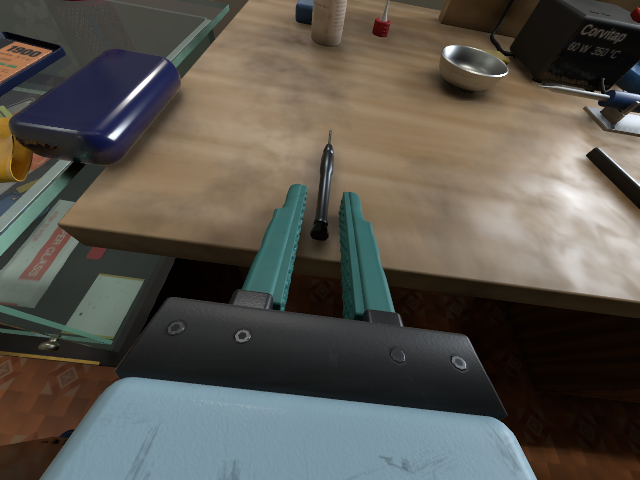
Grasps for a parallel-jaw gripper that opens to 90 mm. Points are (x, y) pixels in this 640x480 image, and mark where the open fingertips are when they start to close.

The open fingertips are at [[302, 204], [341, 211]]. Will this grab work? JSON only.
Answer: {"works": true}

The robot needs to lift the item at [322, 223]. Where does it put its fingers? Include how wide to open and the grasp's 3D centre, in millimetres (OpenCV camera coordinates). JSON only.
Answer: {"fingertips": [[304, 180], [345, 186]], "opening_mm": 31, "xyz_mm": [4, -42, 183]}

